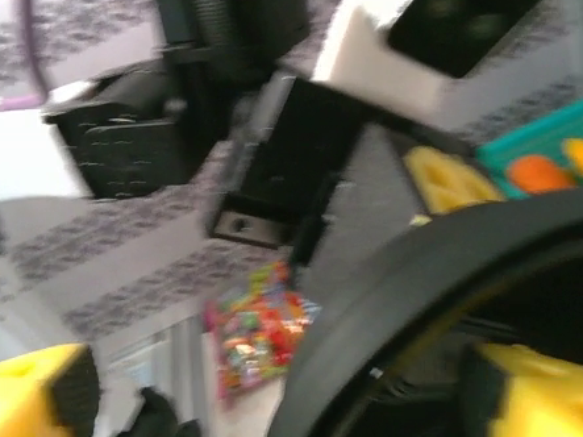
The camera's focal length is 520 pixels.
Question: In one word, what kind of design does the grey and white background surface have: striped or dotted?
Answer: Striped

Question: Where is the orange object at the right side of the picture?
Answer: in the teal container

Question: Gripper-to-point at pixel <449, 302> alignment offset, please. Report lengths in inches.
Answer: right: 0.8 inches, then up: 1.2 inches

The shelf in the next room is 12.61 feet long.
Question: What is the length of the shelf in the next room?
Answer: The shelf in the next room is 12.61 feet long.

Question: The point at pixel <449, 302> — depth, in inches?
Answer: 2.6 inches

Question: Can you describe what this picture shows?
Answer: A blurry close-up shows black robot parts and a large curved black rim above a striped, patterned surface, with a shiny colourful packet, a teal container and yellow gripper tips at the lower edges.

